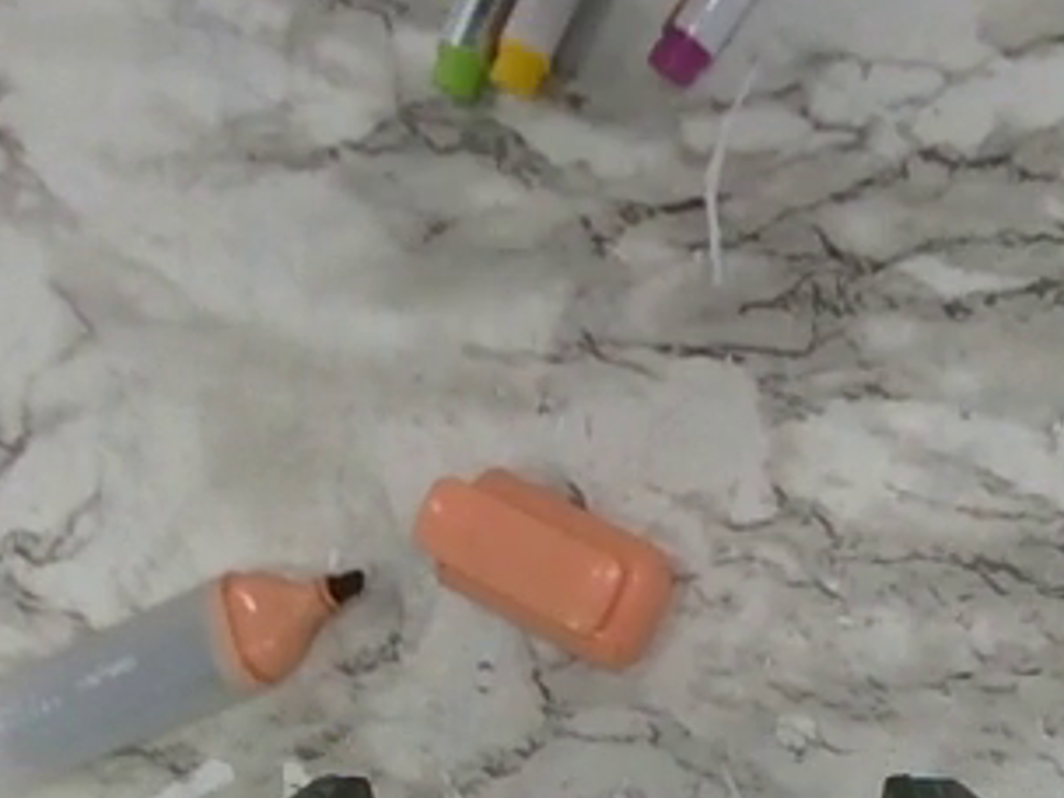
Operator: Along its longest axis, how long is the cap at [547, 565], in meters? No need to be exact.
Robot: Probably 0.05 meters.
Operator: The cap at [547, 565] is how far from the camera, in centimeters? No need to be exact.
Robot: Its depth is about 26 centimeters.
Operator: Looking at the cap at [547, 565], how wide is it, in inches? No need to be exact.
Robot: Something like 1 inch.
